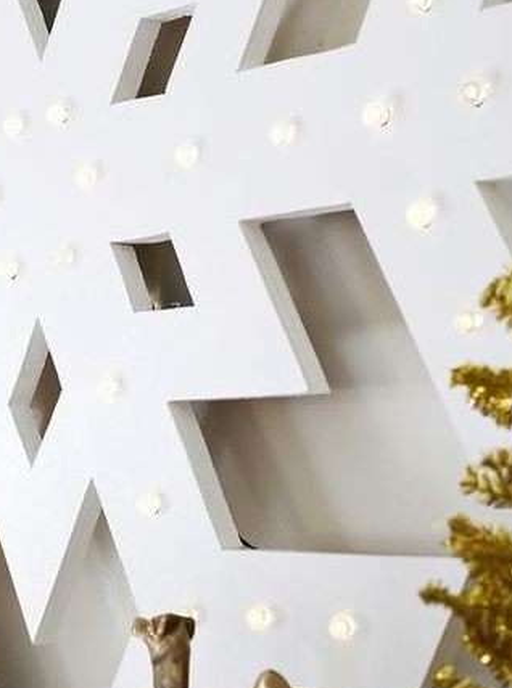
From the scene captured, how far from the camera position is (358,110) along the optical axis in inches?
42.6

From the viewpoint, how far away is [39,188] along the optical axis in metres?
1.31

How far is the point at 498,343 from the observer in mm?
1012

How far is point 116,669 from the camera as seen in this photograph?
134 cm

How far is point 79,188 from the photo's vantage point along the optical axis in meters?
1.27

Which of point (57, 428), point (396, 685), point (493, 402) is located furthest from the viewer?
point (57, 428)

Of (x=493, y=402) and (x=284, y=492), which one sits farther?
(x=284, y=492)

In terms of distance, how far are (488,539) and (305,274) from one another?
40 centimetres

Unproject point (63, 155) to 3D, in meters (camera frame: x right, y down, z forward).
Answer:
(-0.16, -0.15, 1.29)

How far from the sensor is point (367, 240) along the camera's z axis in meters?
1.12

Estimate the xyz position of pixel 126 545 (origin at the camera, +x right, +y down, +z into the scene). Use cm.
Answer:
(-10, 16, 123)

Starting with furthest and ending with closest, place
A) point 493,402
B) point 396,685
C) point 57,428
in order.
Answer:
point 57,428, point 396,685, point 493,402

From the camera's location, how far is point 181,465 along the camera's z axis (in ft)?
3.92

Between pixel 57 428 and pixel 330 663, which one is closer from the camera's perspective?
pixel 330 663

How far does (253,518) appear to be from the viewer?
124 centimetres

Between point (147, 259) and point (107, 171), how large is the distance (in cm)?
9

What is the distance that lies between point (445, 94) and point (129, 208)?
0.30 metres

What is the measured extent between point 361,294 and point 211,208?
0.42 feet

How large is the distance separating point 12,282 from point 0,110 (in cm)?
15

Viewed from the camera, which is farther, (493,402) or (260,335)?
(260,335)

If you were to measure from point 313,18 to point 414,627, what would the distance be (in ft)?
1.49

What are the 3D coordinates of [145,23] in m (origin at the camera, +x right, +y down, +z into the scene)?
(-0.09, -0.25, 1.23)

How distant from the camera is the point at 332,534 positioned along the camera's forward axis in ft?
3.87
